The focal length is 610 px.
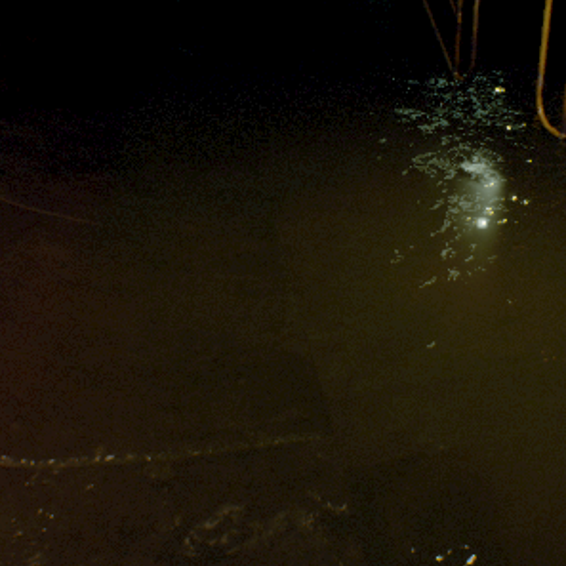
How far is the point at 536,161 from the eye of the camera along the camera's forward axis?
11.4 ft

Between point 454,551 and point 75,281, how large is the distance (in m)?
1.48

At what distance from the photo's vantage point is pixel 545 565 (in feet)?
4.92

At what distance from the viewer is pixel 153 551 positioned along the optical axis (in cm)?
145

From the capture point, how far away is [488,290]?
7.97ft

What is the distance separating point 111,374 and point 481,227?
5.97 ft

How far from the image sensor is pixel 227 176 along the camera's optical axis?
10.6 ft

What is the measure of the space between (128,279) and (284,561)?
122 cm

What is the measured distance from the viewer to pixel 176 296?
2262mm

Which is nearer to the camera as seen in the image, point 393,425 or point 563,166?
point 393,425

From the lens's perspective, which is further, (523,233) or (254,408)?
(523,233)

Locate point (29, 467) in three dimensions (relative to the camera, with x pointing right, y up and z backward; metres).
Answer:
(-0.57, -0.40, -1.60)

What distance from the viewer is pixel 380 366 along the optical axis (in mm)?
2105

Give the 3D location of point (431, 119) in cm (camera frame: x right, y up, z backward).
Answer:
(113, 125, -436)

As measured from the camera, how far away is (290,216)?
3.10 m

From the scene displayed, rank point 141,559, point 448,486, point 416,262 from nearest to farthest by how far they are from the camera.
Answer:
point 141,559
point 448,486
point 416,262

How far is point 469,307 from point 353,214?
0.93m

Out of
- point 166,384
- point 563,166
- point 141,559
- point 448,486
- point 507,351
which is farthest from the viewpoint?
point 563,166

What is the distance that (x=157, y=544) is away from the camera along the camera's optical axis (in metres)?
1.46

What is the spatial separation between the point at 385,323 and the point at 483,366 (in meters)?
0.39

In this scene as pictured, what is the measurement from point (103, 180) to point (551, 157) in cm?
243

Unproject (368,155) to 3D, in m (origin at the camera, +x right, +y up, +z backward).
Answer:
(0.56, 0.83, -3.77)

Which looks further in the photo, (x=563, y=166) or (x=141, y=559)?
(x=563, y=166)
